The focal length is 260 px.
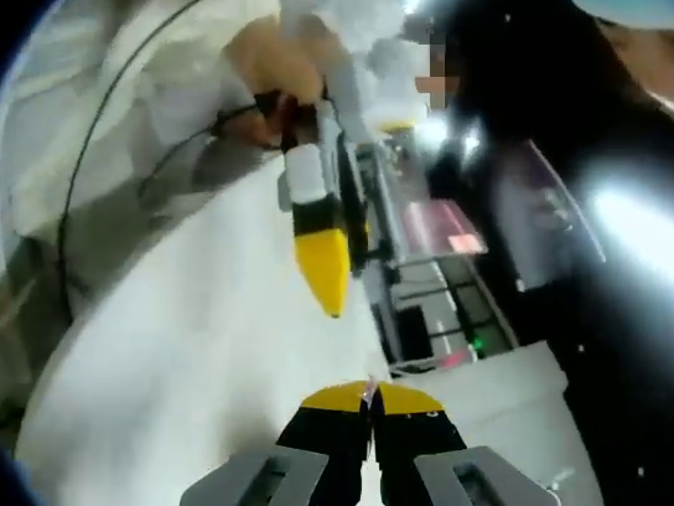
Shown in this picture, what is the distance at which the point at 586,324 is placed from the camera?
1.717 m

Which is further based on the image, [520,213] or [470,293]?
[470,293]

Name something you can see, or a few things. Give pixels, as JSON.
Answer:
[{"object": "black cable", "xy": [77, 173]}]

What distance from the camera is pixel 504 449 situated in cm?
169.4

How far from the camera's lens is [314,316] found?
31.5 cm

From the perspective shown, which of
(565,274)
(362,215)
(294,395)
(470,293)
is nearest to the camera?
(294,395)

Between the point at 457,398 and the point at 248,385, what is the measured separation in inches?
113.63

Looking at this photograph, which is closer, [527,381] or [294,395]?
[294,395]

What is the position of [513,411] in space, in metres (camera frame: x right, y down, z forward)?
(1.852, 1.704, 1.963)

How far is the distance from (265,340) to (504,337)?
13.086 ft

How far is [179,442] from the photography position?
0.086 metres

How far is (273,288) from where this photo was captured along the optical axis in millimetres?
232

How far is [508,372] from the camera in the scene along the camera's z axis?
2279 millimetres

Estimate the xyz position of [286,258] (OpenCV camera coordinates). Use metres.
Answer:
(-0.054, 0.006, 0.279)

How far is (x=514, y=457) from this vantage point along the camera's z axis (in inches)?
62.02

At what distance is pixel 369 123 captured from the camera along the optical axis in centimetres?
16.9

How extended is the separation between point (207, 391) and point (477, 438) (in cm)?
297.6

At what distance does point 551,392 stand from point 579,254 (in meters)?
2.599
